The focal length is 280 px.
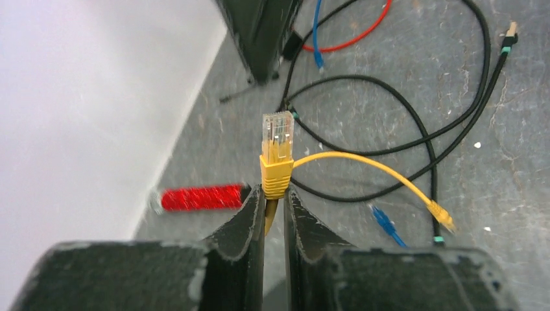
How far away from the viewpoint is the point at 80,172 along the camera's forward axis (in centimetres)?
51.0

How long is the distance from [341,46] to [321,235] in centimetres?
46.8

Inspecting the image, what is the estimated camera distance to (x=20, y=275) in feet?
1.525

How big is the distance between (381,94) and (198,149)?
1.215ft

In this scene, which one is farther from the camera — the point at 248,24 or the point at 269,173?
the point at 248,24

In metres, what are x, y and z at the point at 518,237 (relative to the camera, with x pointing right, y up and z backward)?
(0.245, -0.083, -0.285)

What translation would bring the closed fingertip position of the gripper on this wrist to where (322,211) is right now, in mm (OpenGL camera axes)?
(63, -60, -252)

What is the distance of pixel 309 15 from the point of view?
56.0cm

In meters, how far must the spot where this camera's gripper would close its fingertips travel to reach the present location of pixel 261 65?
0.113

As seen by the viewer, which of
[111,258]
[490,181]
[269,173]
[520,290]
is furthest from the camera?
[490,181]

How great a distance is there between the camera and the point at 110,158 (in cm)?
54.7

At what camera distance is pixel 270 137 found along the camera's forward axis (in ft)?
0.380

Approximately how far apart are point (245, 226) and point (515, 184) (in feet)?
1.117

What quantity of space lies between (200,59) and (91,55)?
9.27 inches

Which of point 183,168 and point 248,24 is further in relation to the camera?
point 183,168

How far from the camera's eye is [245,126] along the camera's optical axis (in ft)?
1.764

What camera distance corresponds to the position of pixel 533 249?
27.7 centimetres

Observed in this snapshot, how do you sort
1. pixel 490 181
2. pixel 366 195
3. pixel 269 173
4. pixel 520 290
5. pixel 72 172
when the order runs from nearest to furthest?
pixel 269 173, pixel 520 290, pixel 490 181, pixel 366 195, pixel 72 172

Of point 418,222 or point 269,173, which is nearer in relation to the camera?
point 269,173

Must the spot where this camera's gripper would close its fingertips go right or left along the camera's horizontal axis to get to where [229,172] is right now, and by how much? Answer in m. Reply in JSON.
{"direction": "left", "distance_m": 0.091}

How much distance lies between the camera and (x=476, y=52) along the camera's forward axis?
371mm

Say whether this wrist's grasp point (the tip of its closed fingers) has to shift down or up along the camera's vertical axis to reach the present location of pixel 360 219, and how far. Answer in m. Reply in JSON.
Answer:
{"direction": "down", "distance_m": 0.064}

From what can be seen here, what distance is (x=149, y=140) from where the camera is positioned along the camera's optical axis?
604 millimetres

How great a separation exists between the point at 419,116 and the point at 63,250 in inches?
16.26

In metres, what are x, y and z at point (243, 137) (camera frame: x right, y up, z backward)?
(-0.068, 0.036, -0.531)

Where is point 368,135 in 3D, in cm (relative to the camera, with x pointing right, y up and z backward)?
(12.9, 3.1, -40.7)

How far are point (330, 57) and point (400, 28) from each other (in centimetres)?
11.8
